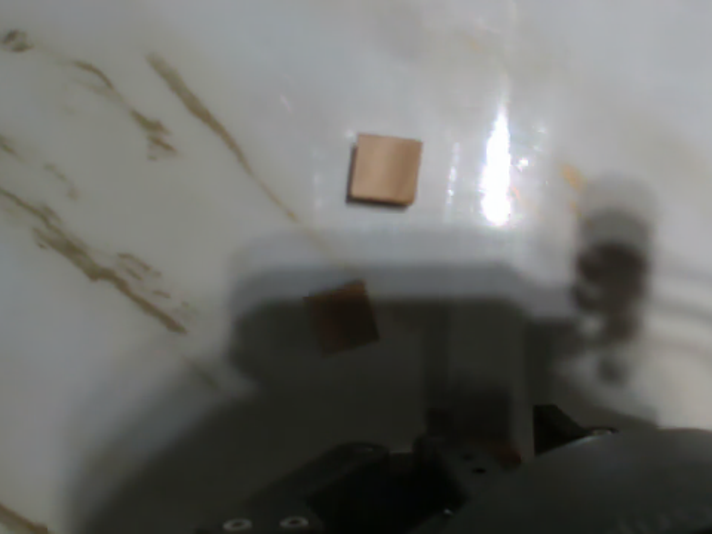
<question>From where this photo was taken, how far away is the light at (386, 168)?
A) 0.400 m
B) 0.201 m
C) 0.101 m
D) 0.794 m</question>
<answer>B</answer>
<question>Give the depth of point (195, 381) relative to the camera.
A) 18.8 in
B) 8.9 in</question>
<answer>B</answer>
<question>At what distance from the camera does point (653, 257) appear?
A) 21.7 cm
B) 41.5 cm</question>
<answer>A</answer>
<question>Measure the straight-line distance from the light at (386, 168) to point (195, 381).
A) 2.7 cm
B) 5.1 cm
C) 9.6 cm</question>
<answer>C</answer>
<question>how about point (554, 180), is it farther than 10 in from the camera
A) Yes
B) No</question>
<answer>B</answer>
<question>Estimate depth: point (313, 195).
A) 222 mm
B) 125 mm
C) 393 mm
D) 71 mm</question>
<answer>A</answer>
